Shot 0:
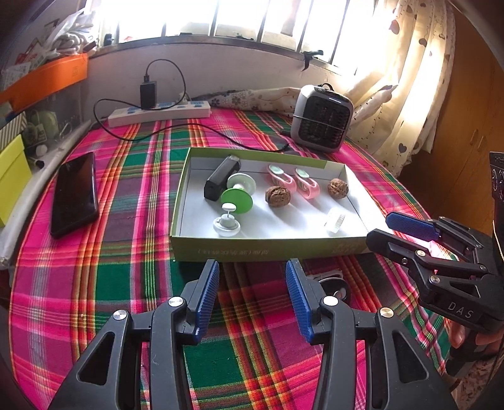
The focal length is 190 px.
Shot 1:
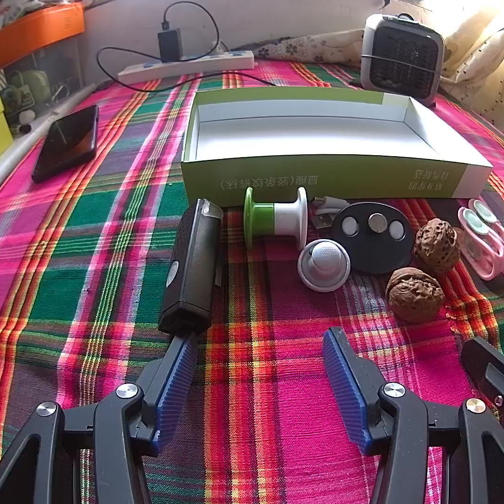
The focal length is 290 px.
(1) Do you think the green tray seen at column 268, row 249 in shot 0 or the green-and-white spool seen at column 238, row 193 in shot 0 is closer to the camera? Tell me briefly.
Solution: The green tray sits closer.
